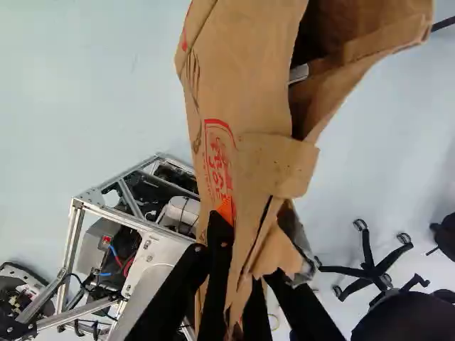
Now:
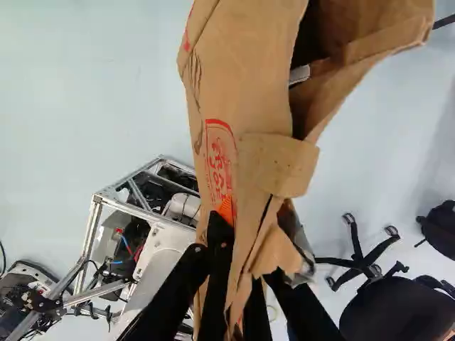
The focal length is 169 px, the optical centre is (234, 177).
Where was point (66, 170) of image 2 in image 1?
[56, 167]
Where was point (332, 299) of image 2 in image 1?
[337, 308]
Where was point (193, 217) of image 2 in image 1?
[192, 224]
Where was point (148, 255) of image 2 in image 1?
[139, 270]
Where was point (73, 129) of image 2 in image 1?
[63, 122]
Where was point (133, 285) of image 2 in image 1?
[122, 302]
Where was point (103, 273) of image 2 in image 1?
[90, 284]
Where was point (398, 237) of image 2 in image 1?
[411, 245]
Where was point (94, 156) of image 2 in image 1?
[86, 152]
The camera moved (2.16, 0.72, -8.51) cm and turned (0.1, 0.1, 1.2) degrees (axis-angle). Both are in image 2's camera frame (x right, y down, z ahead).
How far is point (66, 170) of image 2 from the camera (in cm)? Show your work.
Match in image 1: (56, 167)
Lens distortion: too large to triangulate
Depth by eye ~ 100.1 cm
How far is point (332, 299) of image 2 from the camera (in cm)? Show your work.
Match in image 1: (337, 308)
Lens distortion: small
Corrected for the turn = (337, 308) rotated by (-0.1, -0.1, -1.2) degrees = (339, 306)
Parallax in x = 339 - 332 = 7 px, too small to triangulate
Depth by eye ~ 150.0 cm
